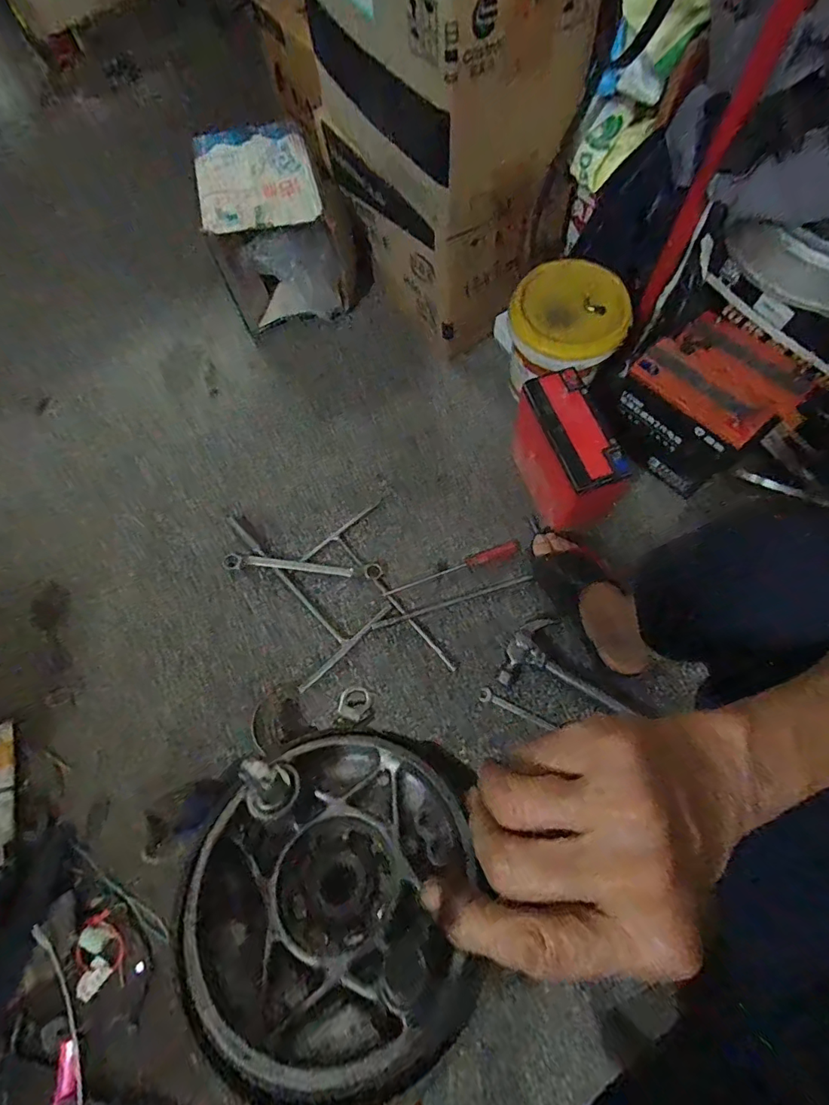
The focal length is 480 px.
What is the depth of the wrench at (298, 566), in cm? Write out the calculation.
Opposite edges: (225, 561), (355, 571)
Physical size across the line of sight ≈ 20.7 cm
Apparent size = √((355 - 225)² + (571 - 561)²) = 130 px
Depth = focal length × physical size / apparent size = 480 × 20.7 / 130 = 76.4 cm
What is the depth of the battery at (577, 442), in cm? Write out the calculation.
Opposite edges: (528, 380), (599, 522)
Physical size across the line of sight ≈ 24.0 cm
Apparent size = √((599 - 528)² + (522 - 380)²) = 159 px
Depth = focal length × physical size / apparent size = 480 × 24.0 / 159 = 72.5 cm
